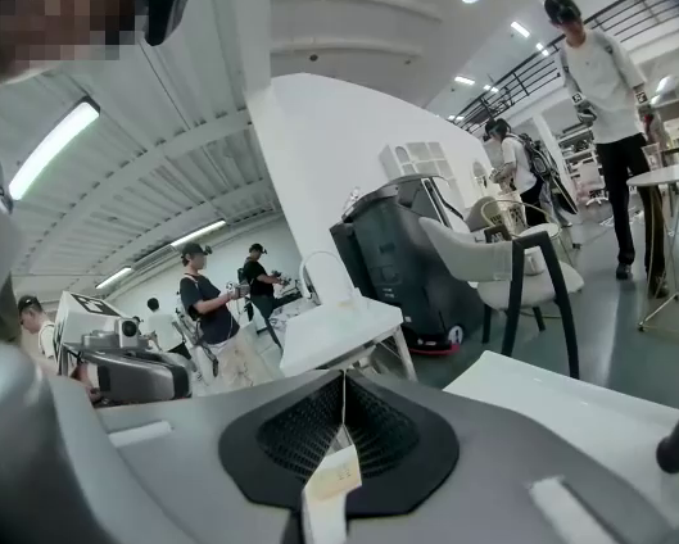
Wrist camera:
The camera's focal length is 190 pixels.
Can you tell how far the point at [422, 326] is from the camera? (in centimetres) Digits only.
106
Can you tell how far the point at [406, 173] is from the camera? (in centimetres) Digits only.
228
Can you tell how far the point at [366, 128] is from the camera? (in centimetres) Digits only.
241
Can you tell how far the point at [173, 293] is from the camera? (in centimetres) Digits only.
351
